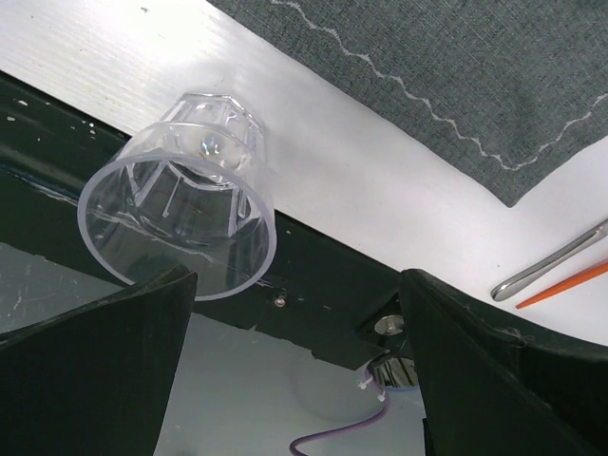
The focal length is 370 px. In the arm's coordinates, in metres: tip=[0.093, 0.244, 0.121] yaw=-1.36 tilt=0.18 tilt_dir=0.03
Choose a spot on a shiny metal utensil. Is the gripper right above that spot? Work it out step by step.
Shiny metal utensil: pixel (520, 280)
Spot straight below the gripper: (292, 144)
Gap right in the picture ≈ 0.194 m
Gap up in the picture ≈ -0.126 m
Picture right, in the arm's axes = (cos(yaw), sin(yaw)) = (cos(-1.36), sin(-1.36)) = (0.209, -0.978)
Picture up, in the arm's axes = (-sin(yaw), cos(yaw)) = (0.978, 0.209)
Move = gap right × picture right + gap up × picture up = 0.194 × (0.209, -0.978) + (-0.126) × (0.978, 0.209) = (-0.083, -0.216) m
Target = tip + move = (0.093, 0.244) + (-0.083, -0.216) = (0.010, 0.028) m
Distance to move = √((-0.083)² + (-0.216)²) = 0.231 m
Lined up (within 0.02 m)? 0.231 ≥ 0.02, so no
